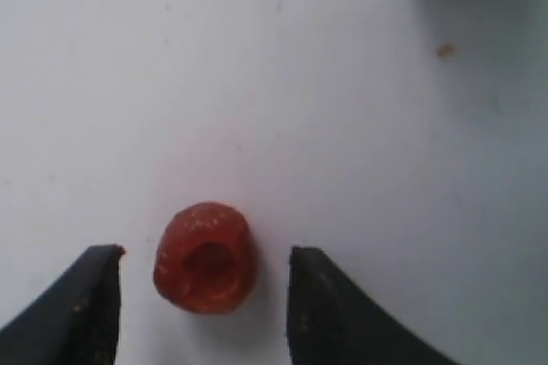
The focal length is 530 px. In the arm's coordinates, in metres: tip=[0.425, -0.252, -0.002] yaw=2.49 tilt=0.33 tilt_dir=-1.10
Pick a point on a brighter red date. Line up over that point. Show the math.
Brighter red date: pixel (206, 257)
Where the gripper would land: (210, 284)
Error right in the image: about -0.001 m
Error up in the image: about 0.005 m
Image right, in the arm's axes = (cos(yaw), sin(yaw)) = (cos(2.49), sin(2.49)) = (-0.795, 0.606)
Image up, in the arm's axes = (-sin(yaw), cos(yaw)) = (-0.606, -0.795)
Move = error right * image right + error up * image up = -0.001 * (-0.795, 0.606) + 0.005 * (-0.606, -0.795) = (-0.002, -0.005) m
Target = tip + move = (0.425, -0.252) + (-0.002, -0.005) = (0.423, -0.257) m
Distance to move = sqrt((-0.002)^2 + (-0.005)^2) = 0.005 m
Lined up already (within 0.02 m)? 0.005 < 0.02, so yes
